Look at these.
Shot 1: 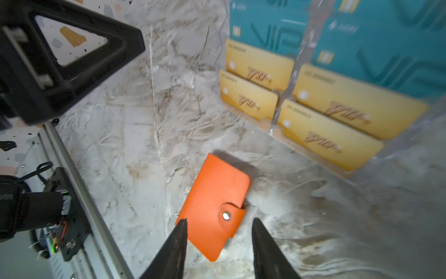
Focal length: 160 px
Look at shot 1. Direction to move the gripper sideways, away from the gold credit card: left.
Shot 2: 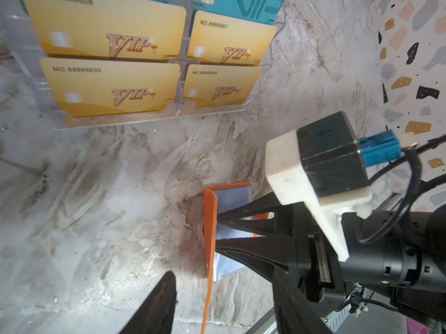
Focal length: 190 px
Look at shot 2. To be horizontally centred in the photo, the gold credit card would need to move right.
